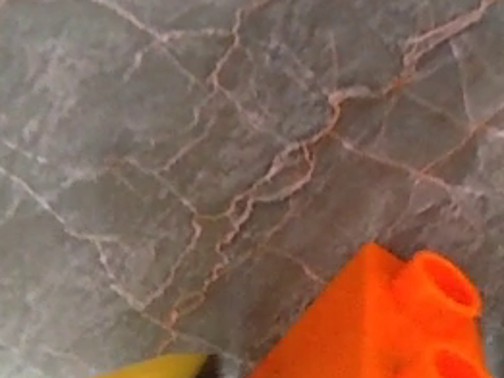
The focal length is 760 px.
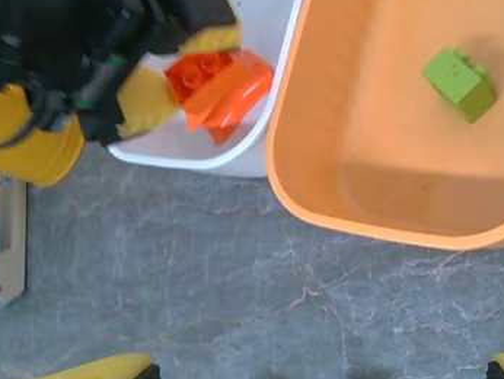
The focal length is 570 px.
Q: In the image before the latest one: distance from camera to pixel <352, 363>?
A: 0.077 meters.
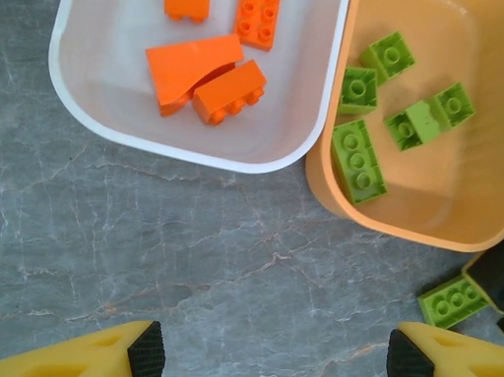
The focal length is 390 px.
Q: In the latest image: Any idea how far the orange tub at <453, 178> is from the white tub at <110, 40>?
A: 0.294 meters
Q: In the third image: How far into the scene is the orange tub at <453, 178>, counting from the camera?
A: About 0.327 meters from the camera.
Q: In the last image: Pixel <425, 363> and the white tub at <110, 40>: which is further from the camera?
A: My answer is the white tub at <110, 40>.
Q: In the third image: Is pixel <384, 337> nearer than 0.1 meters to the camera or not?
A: no
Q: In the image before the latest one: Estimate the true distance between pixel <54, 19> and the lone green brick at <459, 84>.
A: Approximately 0.203 meters.
